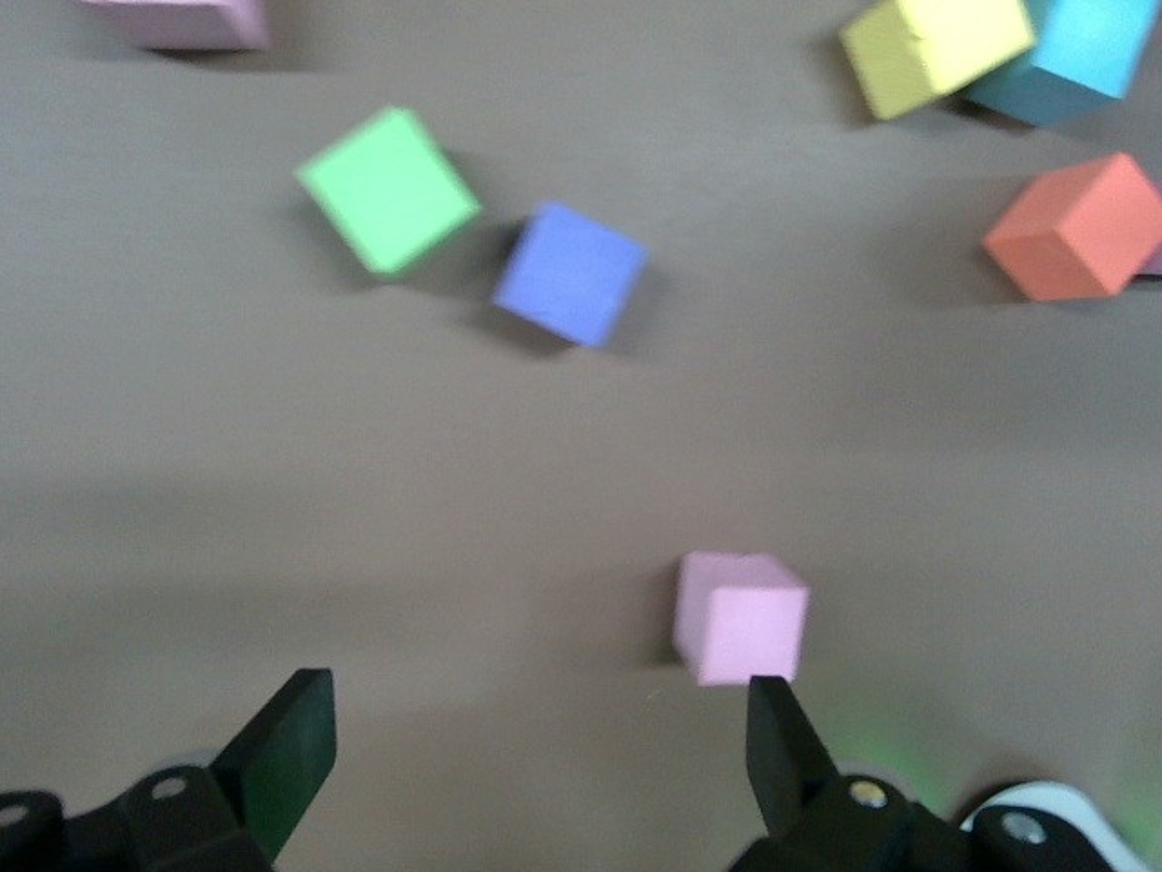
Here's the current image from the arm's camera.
To grasp the blue cube at pixel (571, 273), what opening width is needed? -> About 6.3cm.
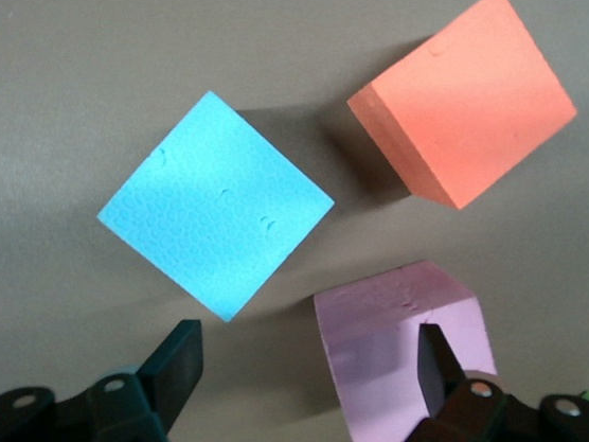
To grasp the light blue block at pixel (216, 208), what opening width is needed? -> About 5.9cm.
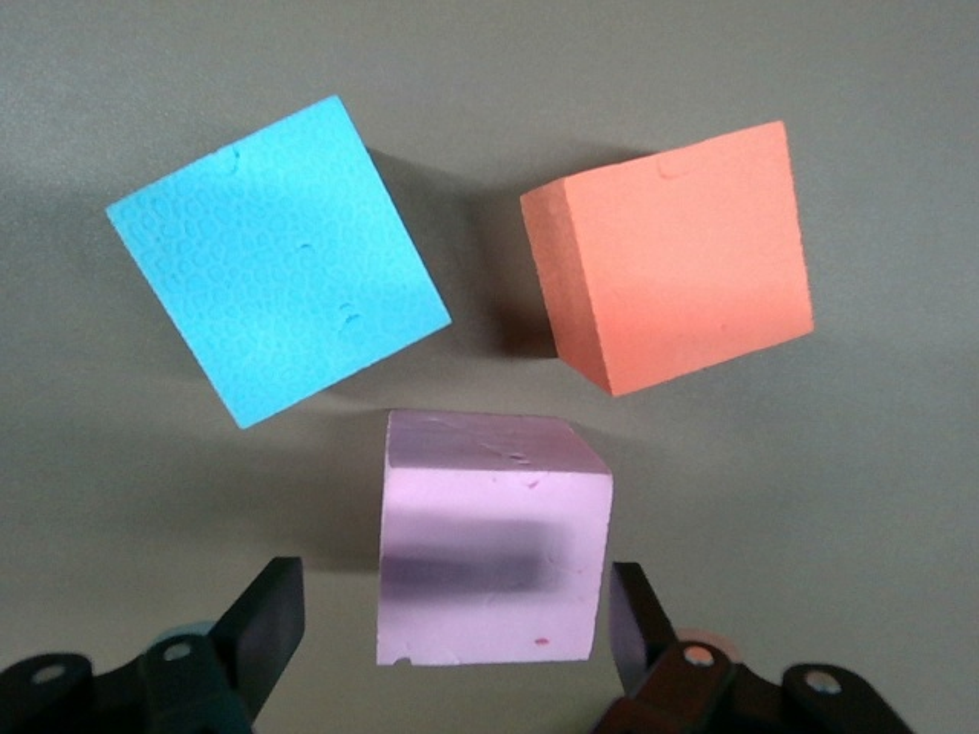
To grasp the pink block at pixel (497, 500), what opening width is needed? -> About 6.1cm.
